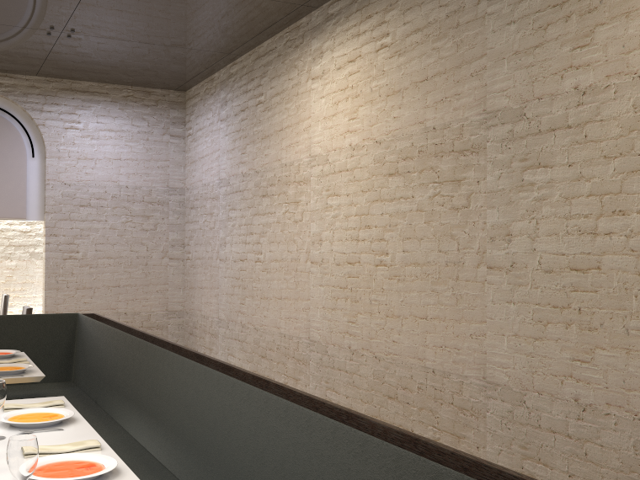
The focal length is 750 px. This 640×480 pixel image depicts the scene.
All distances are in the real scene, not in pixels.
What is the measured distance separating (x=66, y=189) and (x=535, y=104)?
717cm

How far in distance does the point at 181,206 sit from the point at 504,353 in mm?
6834

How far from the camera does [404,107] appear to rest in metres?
5.85

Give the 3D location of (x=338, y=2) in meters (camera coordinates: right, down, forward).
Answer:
(0.16, -2.16, 6.82)

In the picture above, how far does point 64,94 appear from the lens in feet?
32.8

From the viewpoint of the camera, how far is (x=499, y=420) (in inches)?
191

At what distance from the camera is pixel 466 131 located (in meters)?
5.20

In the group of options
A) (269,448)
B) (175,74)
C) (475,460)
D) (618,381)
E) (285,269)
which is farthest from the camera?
(175,74)

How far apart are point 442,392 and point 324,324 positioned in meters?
1.81

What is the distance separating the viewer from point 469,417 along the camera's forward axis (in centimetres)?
512

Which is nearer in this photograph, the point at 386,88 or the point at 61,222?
the point at 386,88

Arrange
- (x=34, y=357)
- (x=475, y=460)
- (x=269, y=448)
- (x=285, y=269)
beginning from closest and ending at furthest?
1. (x=475, y=460)
2. (x=269, y=448)
3. (x=34, y=357)
4. (x=285, y=269)

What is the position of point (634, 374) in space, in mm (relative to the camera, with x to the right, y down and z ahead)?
(1635, 700, 3967)

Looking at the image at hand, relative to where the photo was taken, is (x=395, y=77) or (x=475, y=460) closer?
(x=475, y=460)

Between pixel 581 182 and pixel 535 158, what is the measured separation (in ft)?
1.30

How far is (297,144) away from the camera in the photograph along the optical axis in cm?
752

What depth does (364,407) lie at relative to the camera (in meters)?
6.33

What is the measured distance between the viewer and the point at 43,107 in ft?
32.4

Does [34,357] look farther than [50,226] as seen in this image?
No

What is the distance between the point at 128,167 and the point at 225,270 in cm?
235

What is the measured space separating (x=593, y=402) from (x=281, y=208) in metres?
4.29

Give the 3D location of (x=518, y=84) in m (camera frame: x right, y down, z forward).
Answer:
(1.24, -0.98, 4.75)

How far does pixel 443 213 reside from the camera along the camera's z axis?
5.41 meters
